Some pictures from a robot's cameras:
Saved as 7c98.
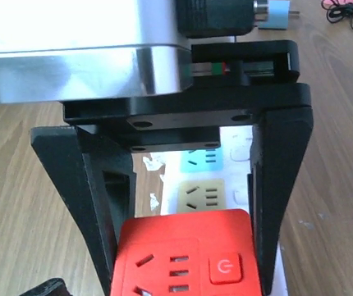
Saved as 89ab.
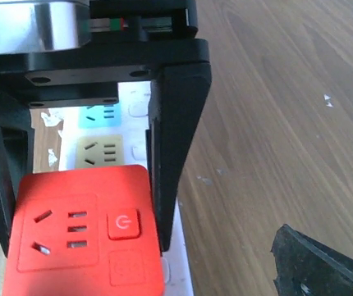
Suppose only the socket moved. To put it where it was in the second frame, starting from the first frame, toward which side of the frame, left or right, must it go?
left
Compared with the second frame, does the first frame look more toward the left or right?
left
